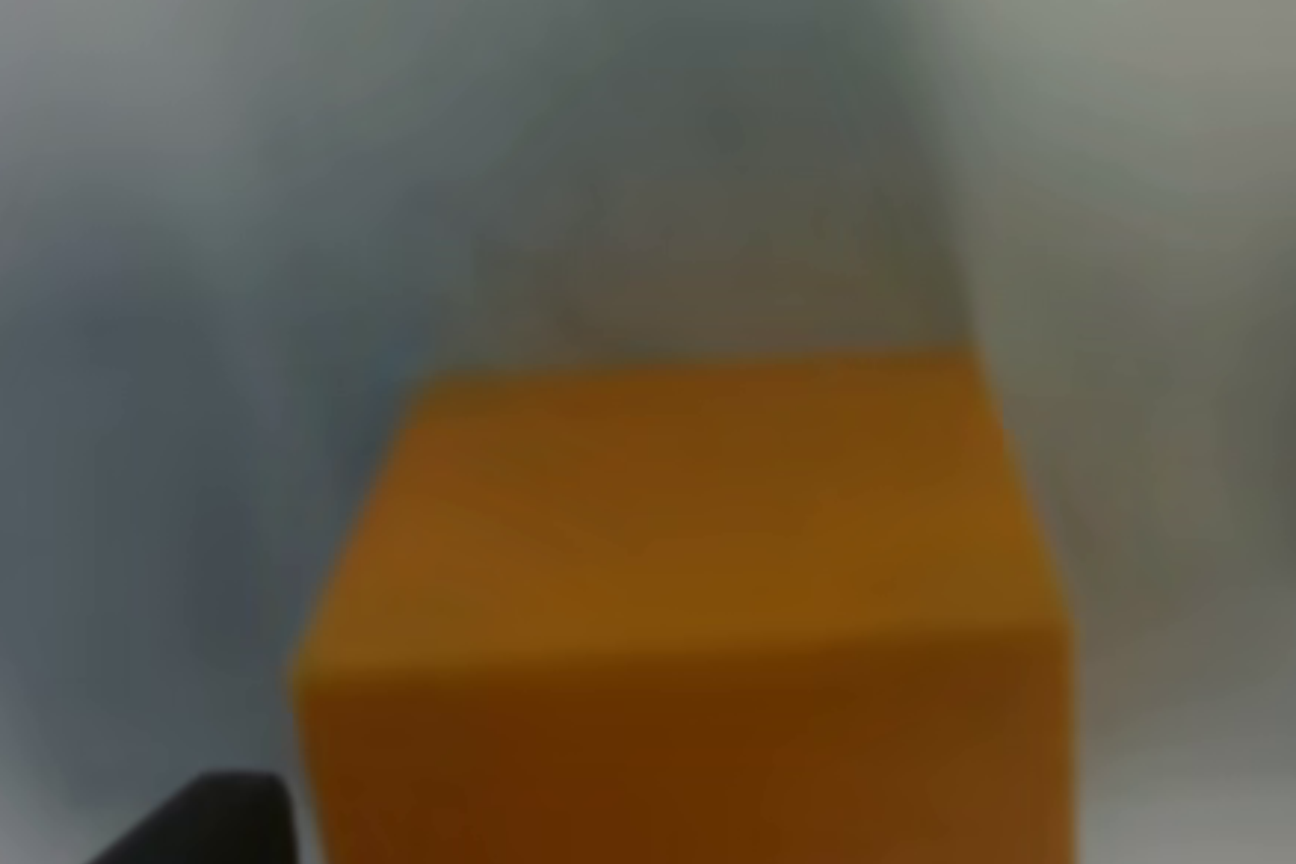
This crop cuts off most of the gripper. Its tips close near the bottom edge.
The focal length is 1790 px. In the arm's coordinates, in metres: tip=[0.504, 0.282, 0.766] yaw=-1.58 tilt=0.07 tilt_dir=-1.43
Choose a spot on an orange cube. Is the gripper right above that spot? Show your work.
Orange cube: at (699, 708)
Where the gripper would land: (879, 830)
Gap right in the image ≈ -0.011 m
Gap up in the image ≈ 0.020 m
Image right, in the arm's axes = (cos(yaw), sin(yaw)) = (cos(-1.58), sin(-1.58)) = (-0.009, -1.000)
Image up, in the arm's axes = (-sin(yaw), cos(yaw)) = (1.000, -0.009)
Move = gap right · image right + gap up · image up = -0.011 · (-0.009, -1.000) + 0.020 · (1.000, -0.009) = (0.020, 0.011) m
New position = tip + move = (0.504, 0.282) + (0.020, 0.011) = (0.524, 0.293) m
Distance to move = √(0.020² + 0.011²) = 0.023 m
Lined up (within 0.02 m)? 0.023 ≥ 0.02, so no
